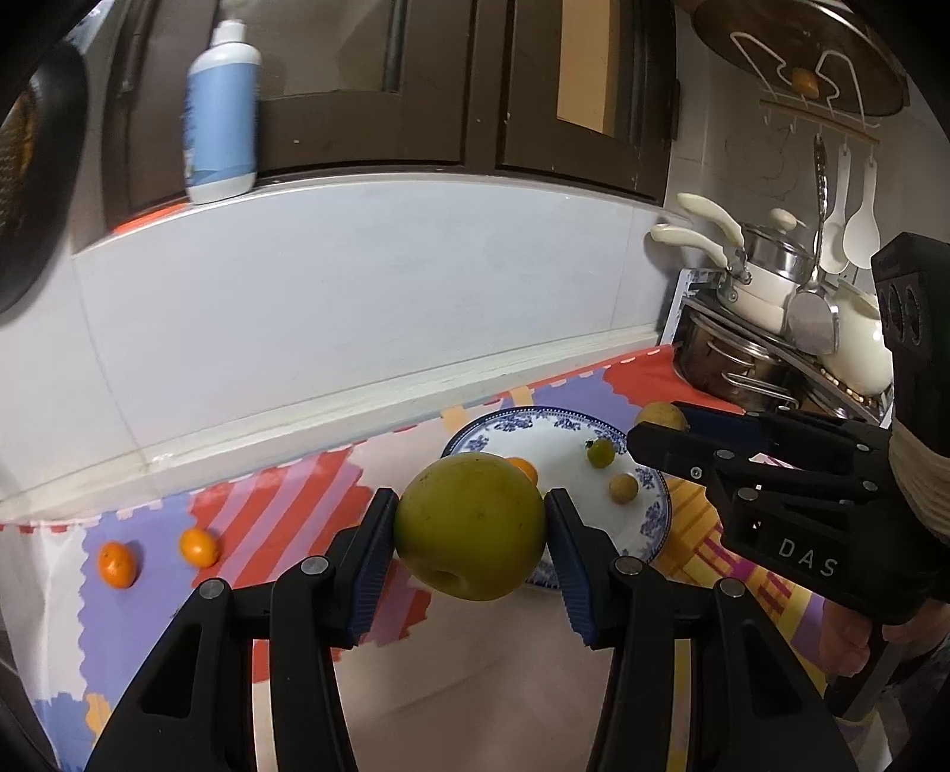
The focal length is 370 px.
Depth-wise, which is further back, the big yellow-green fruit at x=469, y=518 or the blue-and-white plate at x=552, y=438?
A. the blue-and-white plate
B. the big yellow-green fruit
A
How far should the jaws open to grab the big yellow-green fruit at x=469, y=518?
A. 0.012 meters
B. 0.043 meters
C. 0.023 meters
B
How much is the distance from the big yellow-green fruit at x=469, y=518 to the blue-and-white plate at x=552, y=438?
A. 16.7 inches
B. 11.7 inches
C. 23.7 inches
B
